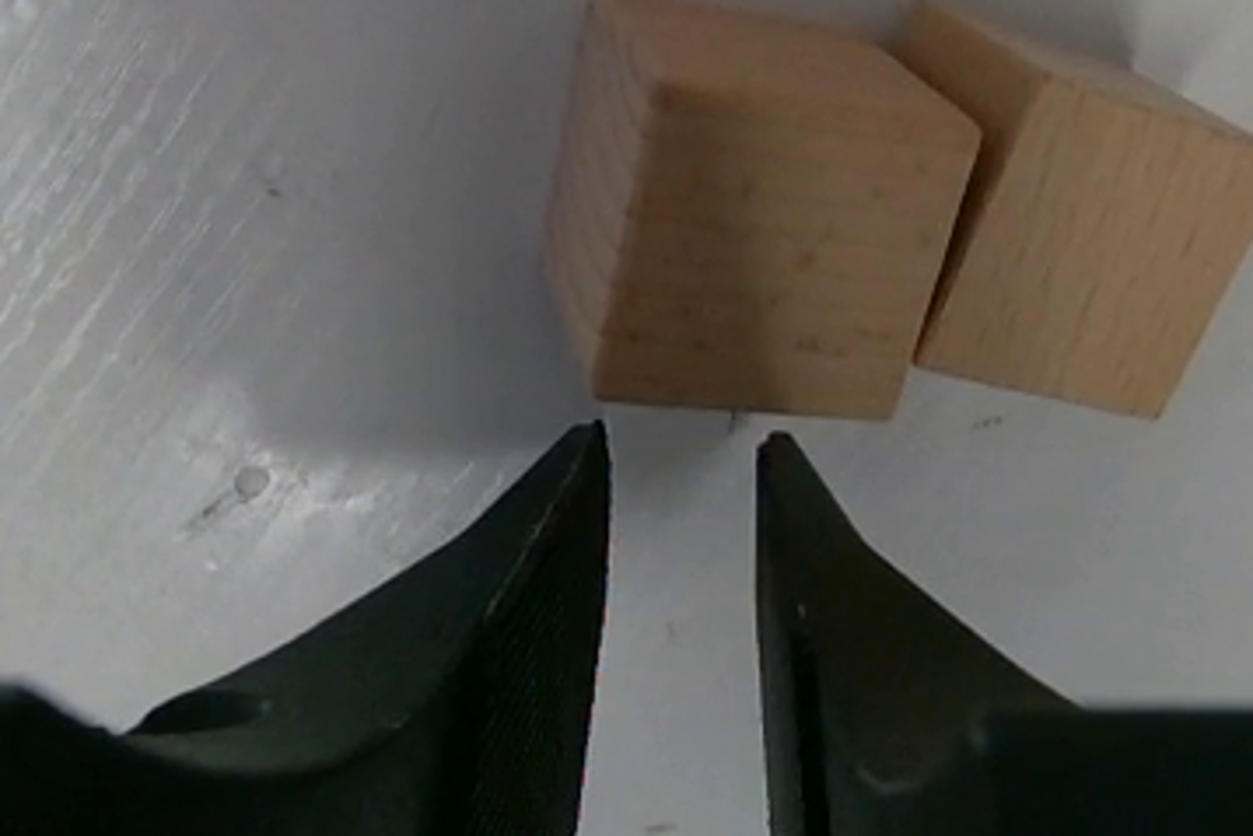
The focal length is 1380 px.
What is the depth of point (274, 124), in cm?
13.0
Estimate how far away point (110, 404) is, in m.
0.138
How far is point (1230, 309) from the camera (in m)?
0.173
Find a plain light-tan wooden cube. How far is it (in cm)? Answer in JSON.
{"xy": [761, 176], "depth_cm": 11.3}
